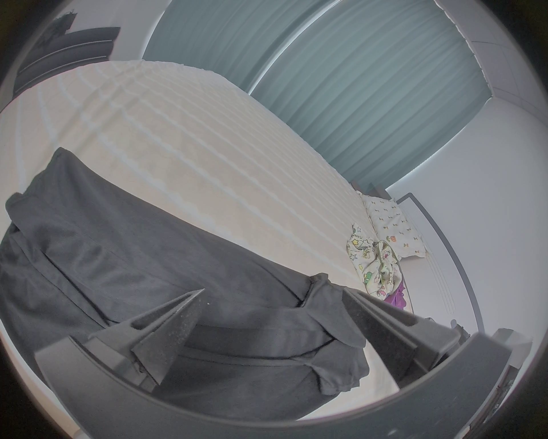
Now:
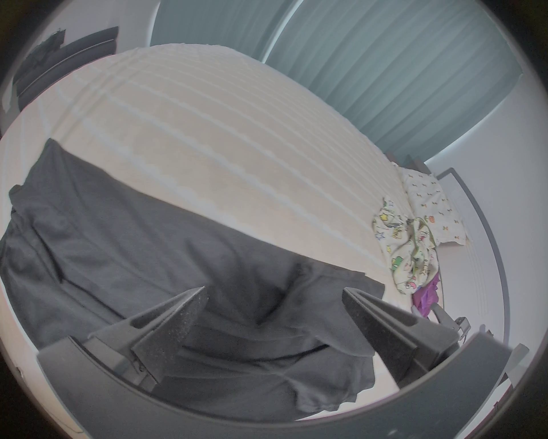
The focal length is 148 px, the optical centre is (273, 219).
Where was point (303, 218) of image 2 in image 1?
[302, 247]
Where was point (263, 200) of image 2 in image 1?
[276, 235]
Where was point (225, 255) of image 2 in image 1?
[264, 279]
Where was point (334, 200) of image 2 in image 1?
[319, 232]
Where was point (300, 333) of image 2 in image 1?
[315, 330]
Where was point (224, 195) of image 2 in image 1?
[252, 232]
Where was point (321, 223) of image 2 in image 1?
[314, 250]
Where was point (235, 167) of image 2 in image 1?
[254, 208]
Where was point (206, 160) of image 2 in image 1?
[232, 201]
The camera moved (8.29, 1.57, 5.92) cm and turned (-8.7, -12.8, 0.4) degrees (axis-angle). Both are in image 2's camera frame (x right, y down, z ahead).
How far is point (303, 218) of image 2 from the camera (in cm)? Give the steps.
Same point in image 1: (302, 247)
Lens distortion: small
Without the rotation = (302, 247) rotated by (8.7, 12.8, -0.4) degrees = (338, 225)
Disparity in x = 338 - 303 = 35 px
Pixels from centre = 338 - 273 = 65 px
Depth = (focal length * move right - pixels from centre * move ahead) / disparity = (148 * 8.29 - 65 * 5.92) / 35 = (1226.92 - 384.8) / 35 = 842.12 / 35 = 24.1 cm
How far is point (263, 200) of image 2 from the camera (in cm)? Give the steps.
Same point in image 1: (276, 235)
Lens distortion: small
Without the rotation = (276, 235) rotated by (8.7, 12.8, -0.4) degrees = (310, 212)
Disparity in x = 310 - 263 = 47 px
Pixels from centre = 310 - 273 = 37 px
Depth = (focal length * move right - pixels from centre * move ahead) / disparity = (148 * 8.29 - 37 * 5.92) / 47 = (1226.92 - 219.04) / 47 = 1007.88 / 47 = 21.4 cm
